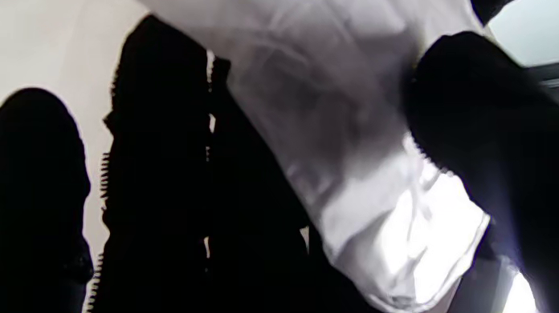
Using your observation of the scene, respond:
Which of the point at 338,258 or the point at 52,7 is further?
the point at 52,7

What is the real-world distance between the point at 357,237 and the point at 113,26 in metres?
0.651

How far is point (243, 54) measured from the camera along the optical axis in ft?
0.280

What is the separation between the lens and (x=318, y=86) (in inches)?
3.51

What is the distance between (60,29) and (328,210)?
637 millimetres

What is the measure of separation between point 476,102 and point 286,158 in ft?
0.119

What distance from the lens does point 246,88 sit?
0.087 m

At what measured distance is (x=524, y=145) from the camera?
0.222 feet

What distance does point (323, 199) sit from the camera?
0.092 m

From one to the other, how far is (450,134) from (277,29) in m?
0.037

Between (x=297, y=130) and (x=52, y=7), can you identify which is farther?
(x=52, y=7)

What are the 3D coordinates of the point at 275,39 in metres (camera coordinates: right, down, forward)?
(-0.001, -0.023, 0.085)

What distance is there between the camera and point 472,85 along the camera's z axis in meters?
0.079

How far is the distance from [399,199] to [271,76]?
39mm

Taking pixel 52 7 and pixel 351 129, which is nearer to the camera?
pixel 351 129

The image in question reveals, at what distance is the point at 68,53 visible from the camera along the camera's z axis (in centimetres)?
61.2

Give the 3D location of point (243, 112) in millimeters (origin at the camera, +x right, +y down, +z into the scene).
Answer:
(-7, -9, 89)

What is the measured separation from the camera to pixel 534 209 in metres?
0.065

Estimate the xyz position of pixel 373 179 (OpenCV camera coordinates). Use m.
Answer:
(0.020, 0.004, 0.095)

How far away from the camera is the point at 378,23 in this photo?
90 mm
